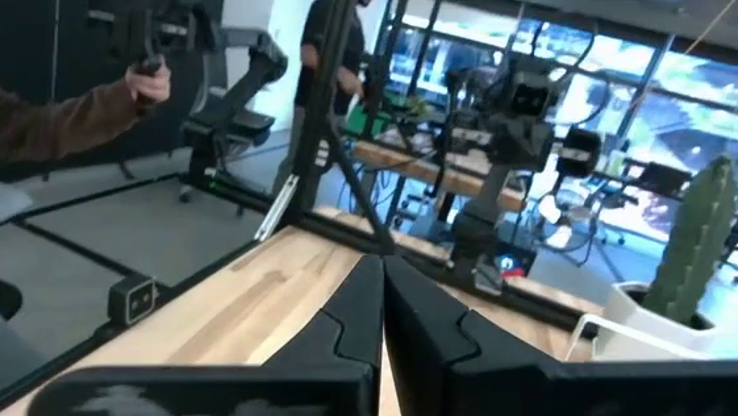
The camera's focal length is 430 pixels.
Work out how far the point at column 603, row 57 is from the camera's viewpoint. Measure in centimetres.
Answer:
424.1 centimetres
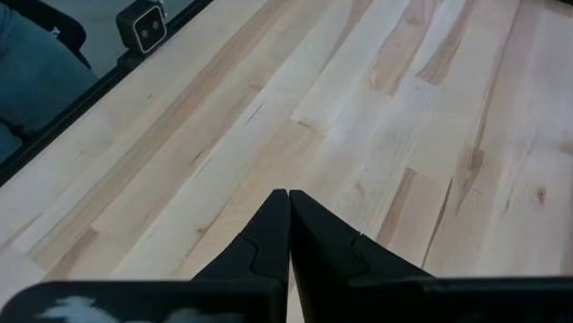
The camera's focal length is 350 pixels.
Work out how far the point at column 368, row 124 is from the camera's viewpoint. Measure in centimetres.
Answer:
39.2 centimetres
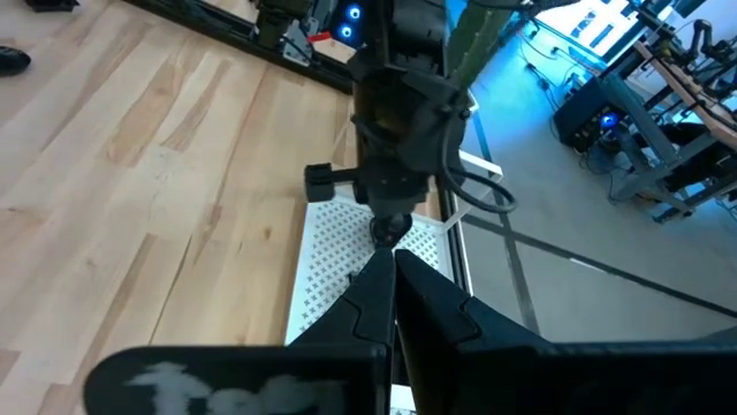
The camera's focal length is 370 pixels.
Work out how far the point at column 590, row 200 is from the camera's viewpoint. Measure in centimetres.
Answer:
301.4 centimetres
